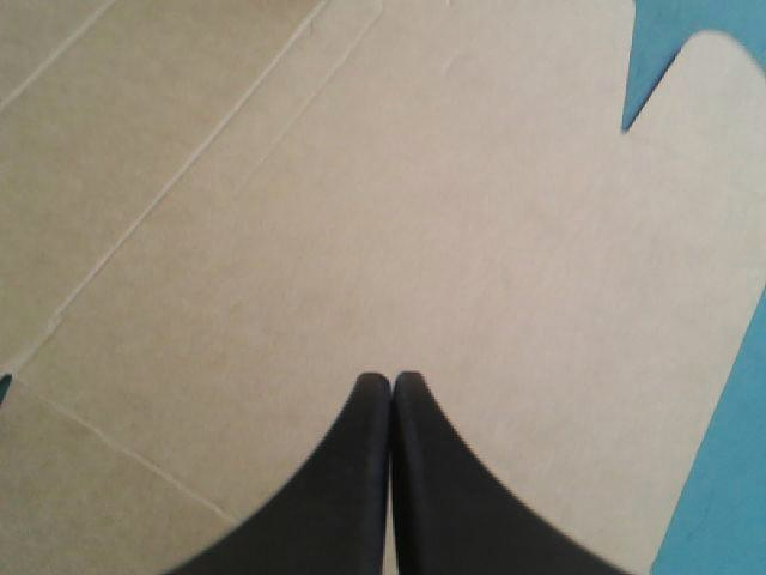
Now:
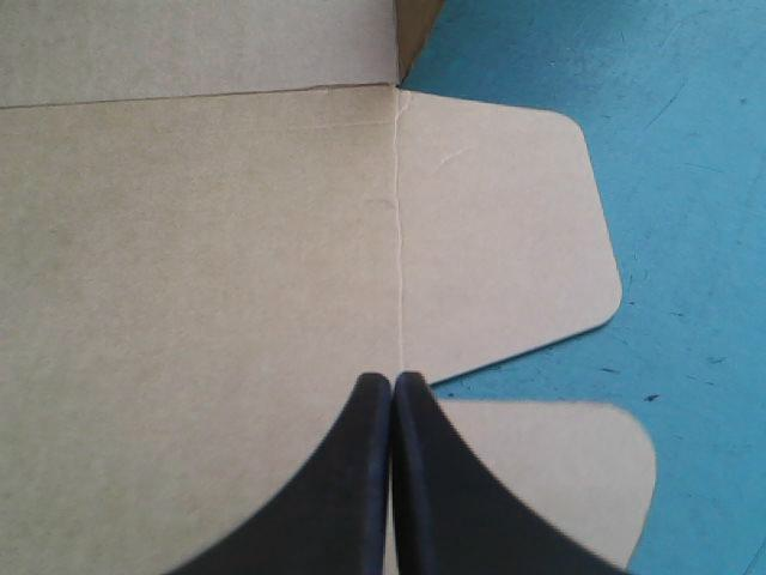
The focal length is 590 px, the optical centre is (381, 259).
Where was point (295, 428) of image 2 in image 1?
[220, 501]
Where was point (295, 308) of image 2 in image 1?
[227, 373]
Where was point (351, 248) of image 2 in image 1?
[288, 309]
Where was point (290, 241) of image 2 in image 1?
[226, 295]
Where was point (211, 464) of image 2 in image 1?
[136, 533]
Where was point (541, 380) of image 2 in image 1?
hidden
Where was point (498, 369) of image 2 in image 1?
hidden
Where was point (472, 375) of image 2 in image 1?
hidden
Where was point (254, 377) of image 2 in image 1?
[182, 446]
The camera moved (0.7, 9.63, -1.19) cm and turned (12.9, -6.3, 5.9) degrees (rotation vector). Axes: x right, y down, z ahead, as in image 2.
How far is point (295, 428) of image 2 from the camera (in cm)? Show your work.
Same point in image 1: (220, 501)
Lens distortion: small
Corrected for the turn = (220, 501) rotated by (-12.9, 6.3, -5.9) degrees = (307, 681)
Shift in y = 681 - 428 = 253 px
Pixels from centre = 681 - 259 = 422 px
Depth = (focal length · move down - pixels from centre · move ahead) / shift = (590 · 9.63 - 422 · (-1.19)) / 253 = (5681.7 - (-502.18)) / 253 = 6183.88 / 253 = 24.4 cm
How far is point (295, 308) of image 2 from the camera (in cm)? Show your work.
Same point in image 1: (227, 373)
Lens distortion: small
Corrected for the turn = (227, 373) rotated by (-12.9, 6.3, -5.9) degrees = (306, 528)
Shift in y = 528 - 308 = 220 px
Pixels from centre = 528 - 259 = 269 px
Depth = (focal length · move down - pixels from centre · move ahead) / shift = (590 · 9.63 - 269 · (-1.19)) / 220 = (5681.7 - (-320.11)) / 220 = 6001.81 / 220 = 27.3 cm
